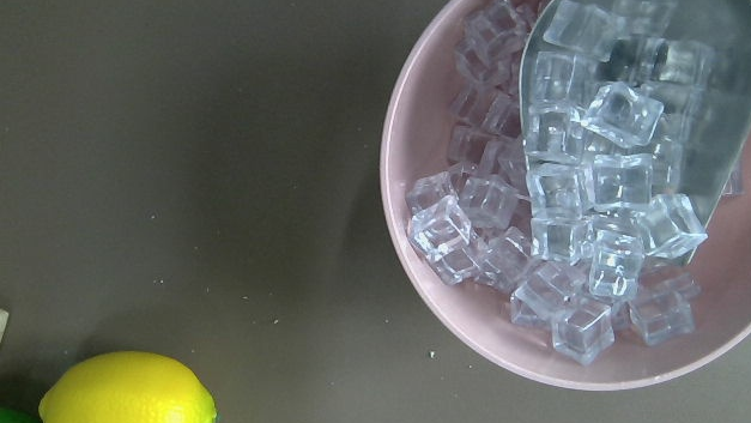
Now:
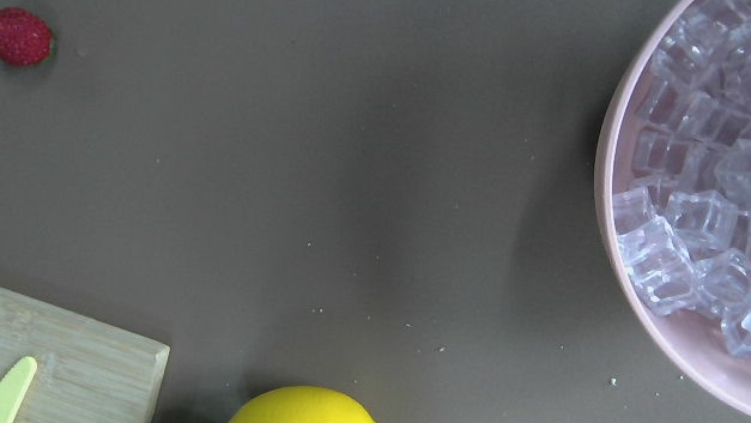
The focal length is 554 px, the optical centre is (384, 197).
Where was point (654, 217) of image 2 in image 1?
[444, 196]
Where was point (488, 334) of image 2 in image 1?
[320, 308]
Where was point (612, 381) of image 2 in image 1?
[431, 354]
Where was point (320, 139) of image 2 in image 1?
[167, 117]
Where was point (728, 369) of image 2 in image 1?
[506, 335]
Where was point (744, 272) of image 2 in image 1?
[520, 249]
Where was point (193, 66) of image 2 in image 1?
[45, 39]
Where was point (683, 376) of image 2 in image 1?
hidden
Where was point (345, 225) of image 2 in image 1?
[188, 200]
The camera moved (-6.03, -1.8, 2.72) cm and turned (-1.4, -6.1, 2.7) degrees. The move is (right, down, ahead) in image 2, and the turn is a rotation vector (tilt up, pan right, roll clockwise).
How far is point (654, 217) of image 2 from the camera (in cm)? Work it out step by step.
In image 1: (444, 196)
Lens distortion: small
Without the rotation = (444, 196) rotated by (1.4, 6.1, -2.7) degrees = (504, 178)
Parallax in x = 504 - 654 = -150 px
Pixels from centre = 504 - 384 = 120 px
Depth = (focal length * move right - pixels from centre * move ahead) / parallax = (554 * (-6.03) - 120 * 2.72) / (-150) = (-3340.62 - 326.4) / (-150) = -3667.02 / (-150) = 24.4 cm
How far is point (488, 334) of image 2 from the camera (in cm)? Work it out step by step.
In image 1: (320, 308)
Lens distortion: small
Without the rotation = (320, 308) rotated by (1.4, 6.1, -2.7) degrees = (384, 295)
Parallax in x = 384 - 488 = -104 px
Pixels from centre = 384 - 384 = 0 px
Depth = (focal length * move right - pixels from centre * move ahead) / parallax = (554 * (-6.03) - 0 * 2.72) / (-104) = (-3340.62 - 0) / (-104) = -3340.62 / (-104) = 32.1 cm
